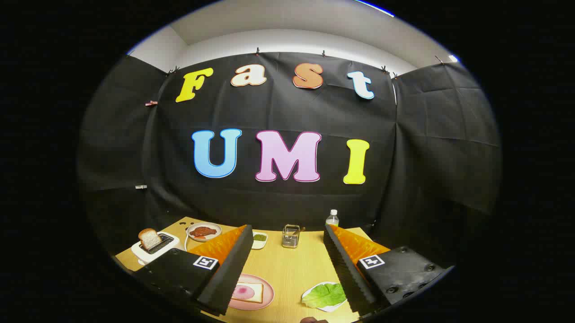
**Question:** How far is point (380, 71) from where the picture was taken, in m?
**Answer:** 0.853 m

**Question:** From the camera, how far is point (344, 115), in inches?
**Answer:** 33.7 in

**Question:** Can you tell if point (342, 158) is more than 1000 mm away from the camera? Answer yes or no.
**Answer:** no

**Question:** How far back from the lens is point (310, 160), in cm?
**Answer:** 84.5 cm

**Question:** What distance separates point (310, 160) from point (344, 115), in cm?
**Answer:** 41.2 cm

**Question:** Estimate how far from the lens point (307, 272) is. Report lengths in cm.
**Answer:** 42.6 cm

